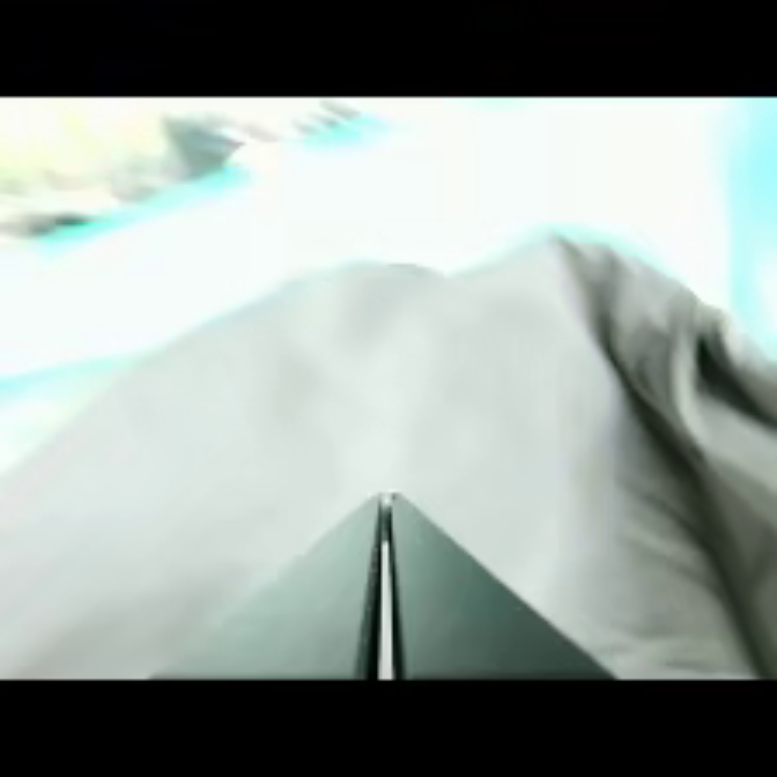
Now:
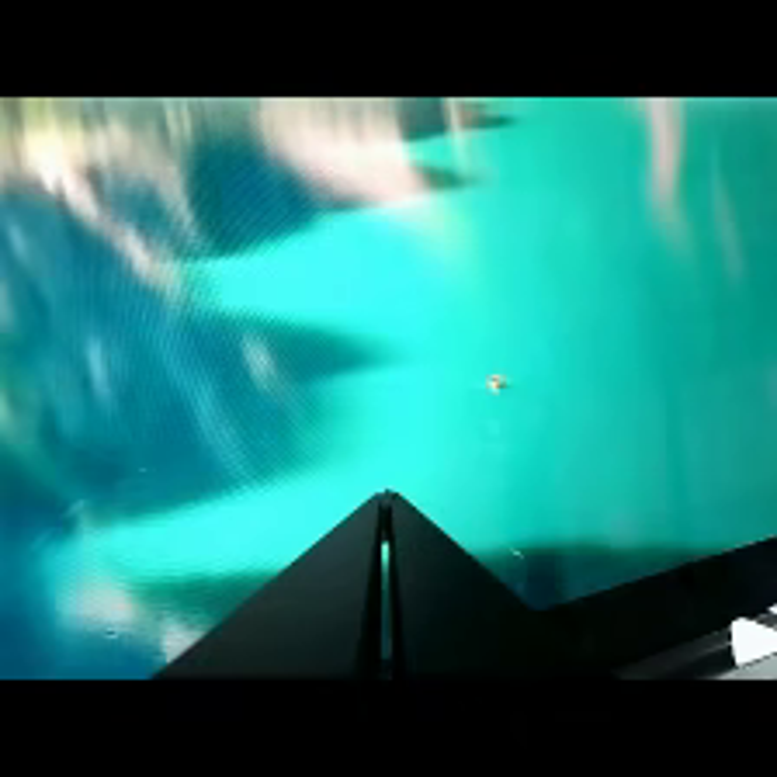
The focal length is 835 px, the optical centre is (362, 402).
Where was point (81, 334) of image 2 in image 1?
out of view
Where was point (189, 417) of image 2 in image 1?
out of view
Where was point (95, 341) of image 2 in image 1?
out of view
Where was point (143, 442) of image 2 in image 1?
out of view
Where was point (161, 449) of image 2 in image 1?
out of view
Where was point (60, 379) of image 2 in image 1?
out of view
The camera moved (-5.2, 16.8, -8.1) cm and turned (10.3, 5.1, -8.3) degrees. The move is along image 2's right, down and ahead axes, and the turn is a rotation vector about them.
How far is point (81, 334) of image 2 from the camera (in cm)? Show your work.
In image 1: out of view, so can't triangulate
Depth by eye ~ 30.5 cm
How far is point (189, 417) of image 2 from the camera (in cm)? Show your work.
In image 1: out of view, so can't triangulate
Depth by eye ~ 32.1 cm
